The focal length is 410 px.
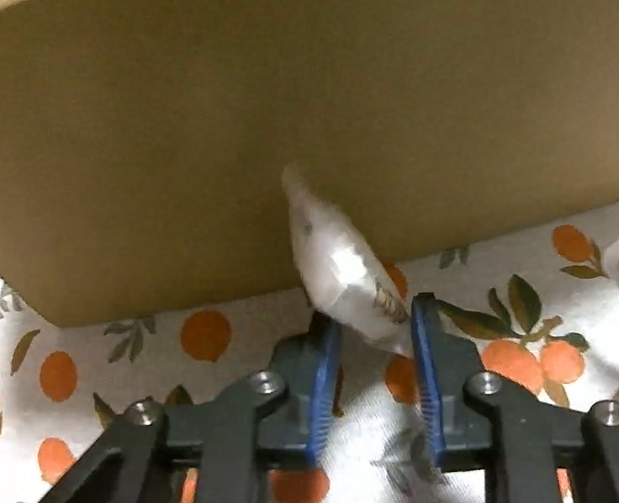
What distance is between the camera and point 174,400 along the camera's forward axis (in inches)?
5.28

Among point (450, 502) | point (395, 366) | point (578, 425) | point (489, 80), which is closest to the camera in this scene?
point (578, 425)

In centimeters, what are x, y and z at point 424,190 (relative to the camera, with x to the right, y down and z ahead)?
(3.5, -1.9, 12.1)

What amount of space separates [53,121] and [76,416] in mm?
112

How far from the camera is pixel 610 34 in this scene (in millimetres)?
76

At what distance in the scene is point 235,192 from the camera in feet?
0.342

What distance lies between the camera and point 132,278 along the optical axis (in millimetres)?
128

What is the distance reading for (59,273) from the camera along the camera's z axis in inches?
4.62

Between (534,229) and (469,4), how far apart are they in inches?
4.98

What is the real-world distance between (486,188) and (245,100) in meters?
0.088

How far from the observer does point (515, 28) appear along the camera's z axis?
0.241 ft

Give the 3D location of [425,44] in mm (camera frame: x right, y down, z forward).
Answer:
(23, -43, 75)

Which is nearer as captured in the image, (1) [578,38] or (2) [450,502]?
(1) [578,38]

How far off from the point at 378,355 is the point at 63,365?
126mm

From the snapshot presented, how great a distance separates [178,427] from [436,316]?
70 millimetres

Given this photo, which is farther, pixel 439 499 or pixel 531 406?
pixel 439 499

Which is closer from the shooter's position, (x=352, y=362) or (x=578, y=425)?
(x=578, y=425)

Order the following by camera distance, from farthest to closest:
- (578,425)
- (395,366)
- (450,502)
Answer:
(395,366)
(450,502)
(578,425)

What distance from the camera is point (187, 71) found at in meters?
0.071

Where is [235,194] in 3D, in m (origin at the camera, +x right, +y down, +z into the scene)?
(-0.020, -0.014, 0.105)

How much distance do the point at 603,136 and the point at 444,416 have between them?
119 millimetres

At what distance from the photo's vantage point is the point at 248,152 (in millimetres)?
93

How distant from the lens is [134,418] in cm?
7.3
